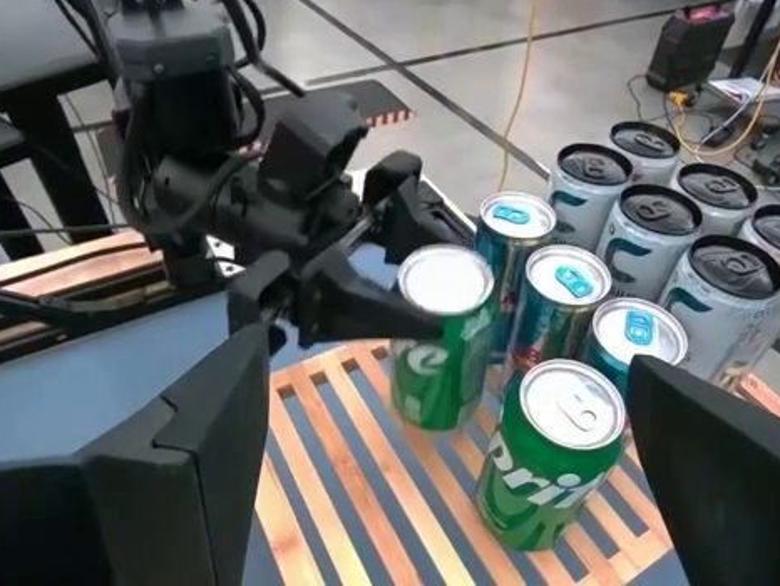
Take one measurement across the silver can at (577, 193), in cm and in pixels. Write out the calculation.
Physical size: about 4.5 cm
Endpoints: (551, 186), (614, 203)
Apparent size = sqrt((614 - 551)^2 + (203 - 186)^2) = 65 px
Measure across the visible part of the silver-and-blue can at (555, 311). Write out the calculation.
Physical size: about 4.3 cm
Endpoints: (520, 305), (589, 318)
Apparent size = sqrt((589 - 520)^2 + (318 - 305)^2) = 70 px
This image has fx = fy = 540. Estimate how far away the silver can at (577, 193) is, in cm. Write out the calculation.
Distance = focal length * physical size / apparent size = 540 * 4.5 / 65 = 37.4 cm
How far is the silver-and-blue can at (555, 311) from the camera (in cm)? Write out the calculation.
Distance = focal length * physical size / apparent size = 540 * 4.3 / 70 = 33.2 cm
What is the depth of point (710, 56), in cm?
304.5
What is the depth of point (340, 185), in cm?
33.7
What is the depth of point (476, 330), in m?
0.314
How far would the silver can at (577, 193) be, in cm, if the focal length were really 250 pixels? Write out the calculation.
Distance = focal length * physical size / apparent size = 250 * 4.5 / 65 = 17.3 cm
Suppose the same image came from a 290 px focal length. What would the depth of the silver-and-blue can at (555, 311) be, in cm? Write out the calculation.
Distance = focal length * physical size / apparent size = 290 * 4.3 / 70 = 17.8 cm
